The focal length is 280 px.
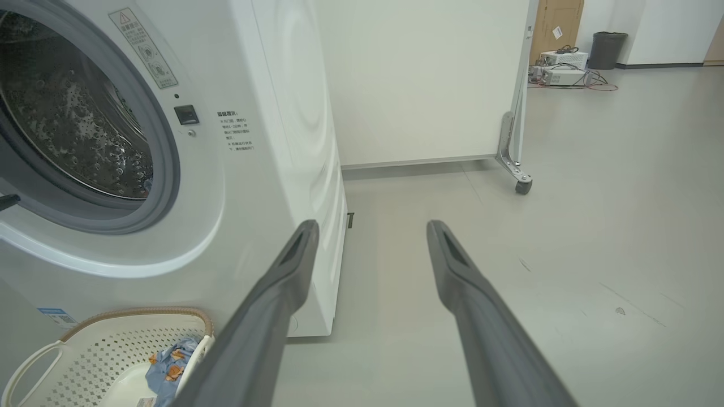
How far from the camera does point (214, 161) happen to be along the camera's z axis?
0.343 metres

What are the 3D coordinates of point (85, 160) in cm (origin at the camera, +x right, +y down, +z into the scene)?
(-50.7, -7.7, 49.0)

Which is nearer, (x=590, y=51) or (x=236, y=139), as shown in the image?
(x=236, y=139)

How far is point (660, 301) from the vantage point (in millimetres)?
564

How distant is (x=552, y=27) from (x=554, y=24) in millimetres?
25

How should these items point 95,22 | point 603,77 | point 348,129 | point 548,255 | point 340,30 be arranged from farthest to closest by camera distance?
point 603,77, point 348,129, point 340,30, point 548,255, point 95,22

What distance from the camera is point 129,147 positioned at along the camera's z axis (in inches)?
22.35

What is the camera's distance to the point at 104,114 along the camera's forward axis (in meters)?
0.548

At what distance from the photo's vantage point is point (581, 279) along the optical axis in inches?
25.04

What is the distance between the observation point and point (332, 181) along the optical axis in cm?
66.7

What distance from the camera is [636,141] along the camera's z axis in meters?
1.192

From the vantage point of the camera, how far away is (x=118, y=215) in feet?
1.384

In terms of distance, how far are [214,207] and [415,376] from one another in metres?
0.443

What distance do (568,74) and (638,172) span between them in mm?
1436

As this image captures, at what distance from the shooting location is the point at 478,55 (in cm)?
85.1

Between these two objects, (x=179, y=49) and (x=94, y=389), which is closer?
(x=179, y=49)

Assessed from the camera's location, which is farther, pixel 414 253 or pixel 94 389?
pixel 414 253

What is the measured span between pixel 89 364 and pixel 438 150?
3.534 ft

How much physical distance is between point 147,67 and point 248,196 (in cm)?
17.3

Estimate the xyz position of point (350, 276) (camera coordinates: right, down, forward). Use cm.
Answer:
(-2.7, 18.7, 70.5)

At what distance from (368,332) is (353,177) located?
674 millimetres

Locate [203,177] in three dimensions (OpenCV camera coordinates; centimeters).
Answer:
(-20.6, -3.2, 36.0)

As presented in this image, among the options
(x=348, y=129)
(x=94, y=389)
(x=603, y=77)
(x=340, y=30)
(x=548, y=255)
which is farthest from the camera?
(x=603, y=77)
